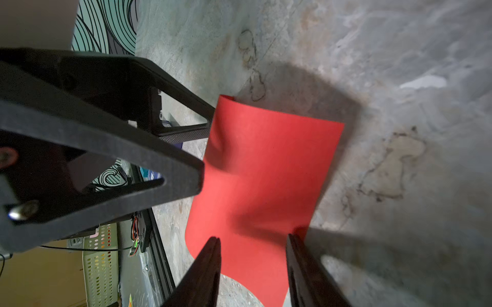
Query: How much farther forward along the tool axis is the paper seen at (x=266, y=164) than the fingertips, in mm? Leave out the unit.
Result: 15
